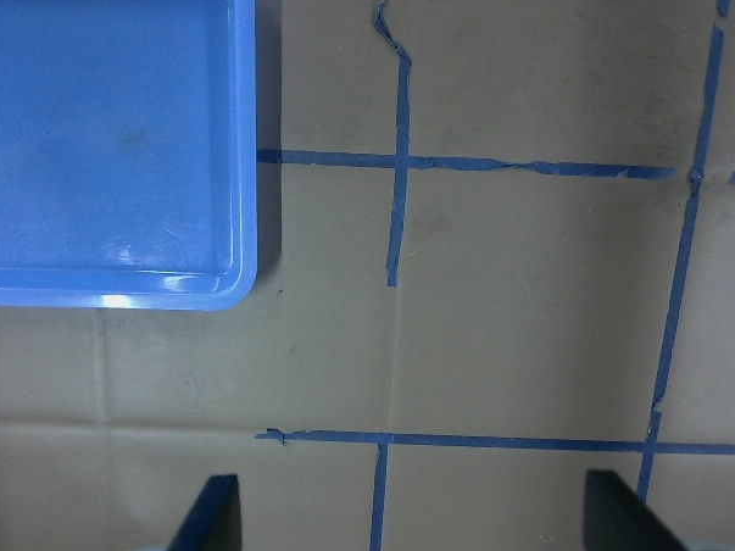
farthest of the spot at pixel column 664, row 544 and the spot at pixel column 194, row 146:
The spot at pixel column 194, row 146.
the spot at pixel column 532, row 204 depth estimate:
46 cm.
Euclidean the spot at pixel column 343, row 327–the spot at pixel column 79, row 330:
22 cm.
distance from the spot at pixel column 664, row 544 to the spot at pixel column 268, row 227:
39 cm.
depth at the spot at pixel column 268, row 227:
46 cm.
the spot at pixel column 326, row 59 / the spot at pixel column 532, row 204 distance:
20 cm.
the spot at pixel column 343, row 327 depth estimate:
48 cm.
